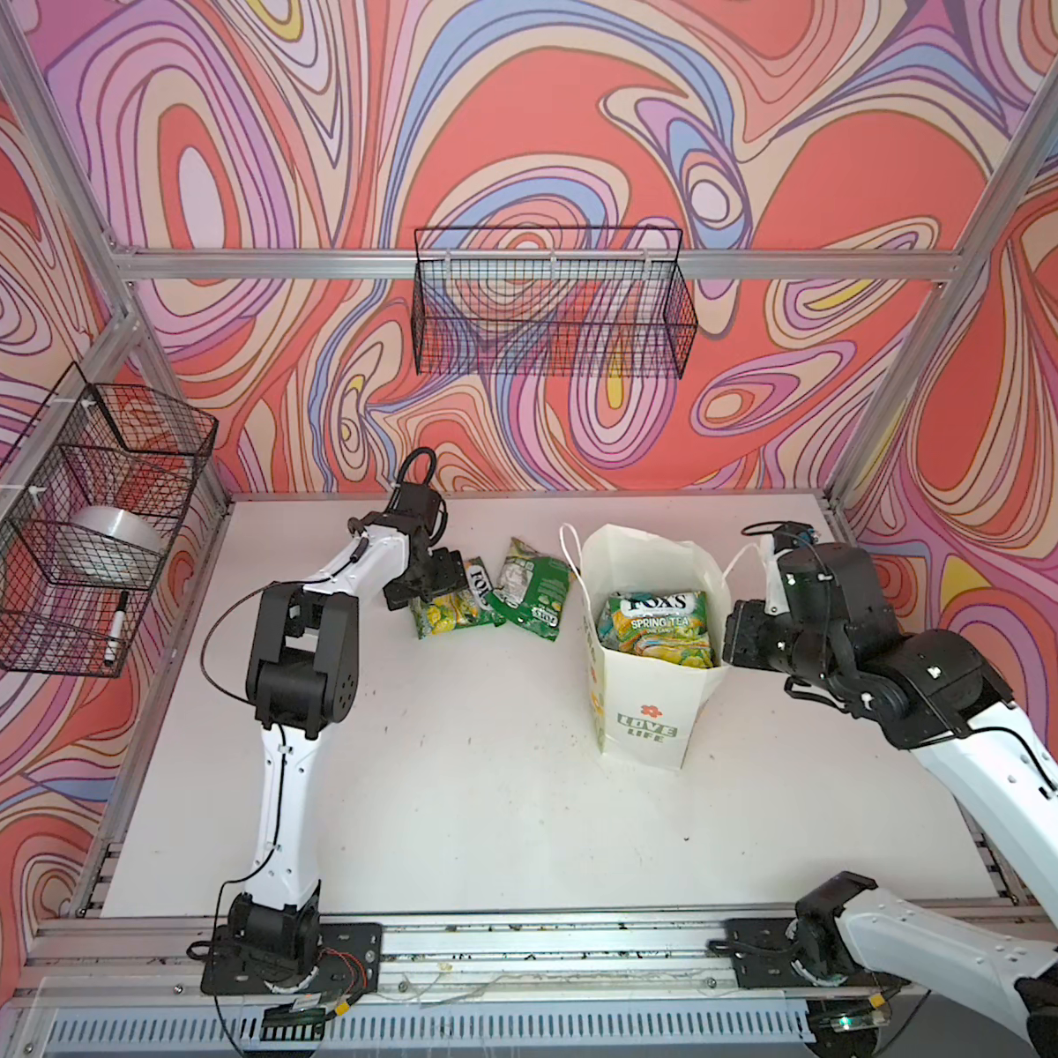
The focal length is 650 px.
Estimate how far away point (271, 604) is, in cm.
62.0
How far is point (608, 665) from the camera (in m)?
0.747
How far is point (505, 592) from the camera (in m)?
1.048
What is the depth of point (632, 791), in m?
0.881
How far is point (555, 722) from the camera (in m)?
0.941
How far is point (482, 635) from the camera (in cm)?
103.6
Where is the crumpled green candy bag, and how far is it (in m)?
(532, 592), 1.045 m
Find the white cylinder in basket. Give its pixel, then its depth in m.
(103, 533), 0.699 m
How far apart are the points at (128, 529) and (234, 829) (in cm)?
35.9
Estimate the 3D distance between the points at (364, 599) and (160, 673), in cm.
54.2
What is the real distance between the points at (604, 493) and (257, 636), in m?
0.816
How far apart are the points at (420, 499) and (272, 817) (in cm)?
43.8
